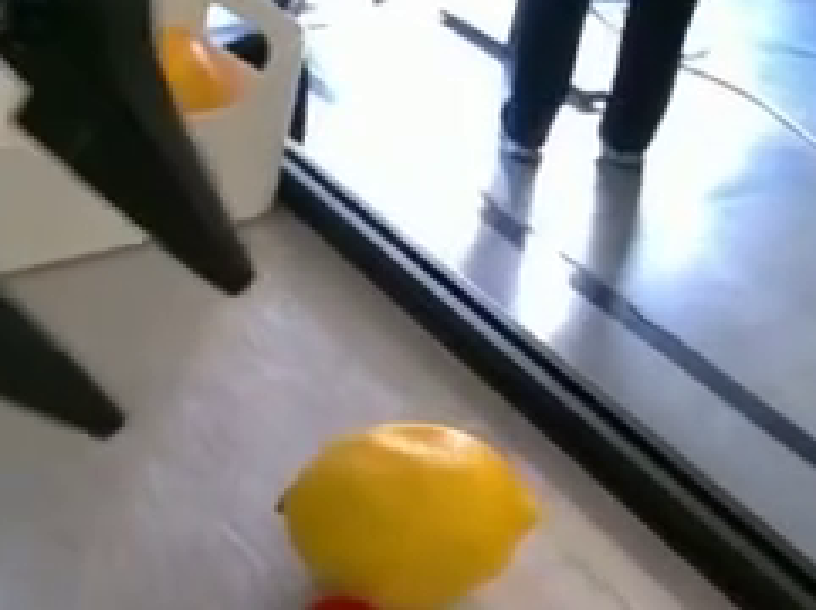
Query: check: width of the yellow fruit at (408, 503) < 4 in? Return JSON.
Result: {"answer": true}
